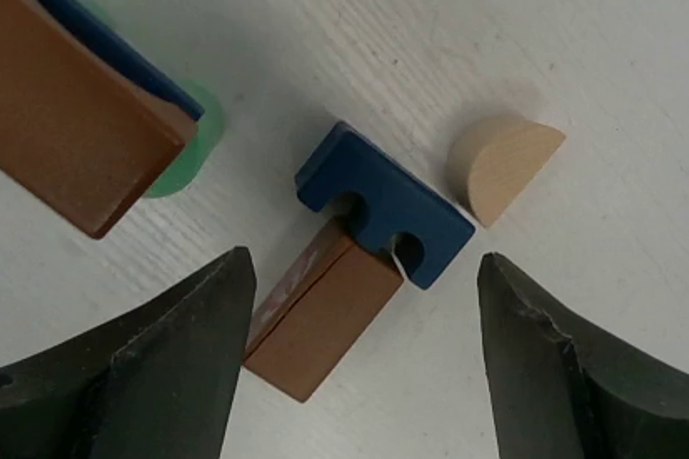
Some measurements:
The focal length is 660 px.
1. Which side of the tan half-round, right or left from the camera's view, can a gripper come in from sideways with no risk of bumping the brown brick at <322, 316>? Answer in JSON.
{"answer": "right"}
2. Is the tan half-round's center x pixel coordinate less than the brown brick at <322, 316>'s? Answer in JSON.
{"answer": "no"}
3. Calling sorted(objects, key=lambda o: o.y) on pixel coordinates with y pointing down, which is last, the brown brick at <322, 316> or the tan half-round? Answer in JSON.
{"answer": "the brown brick"}
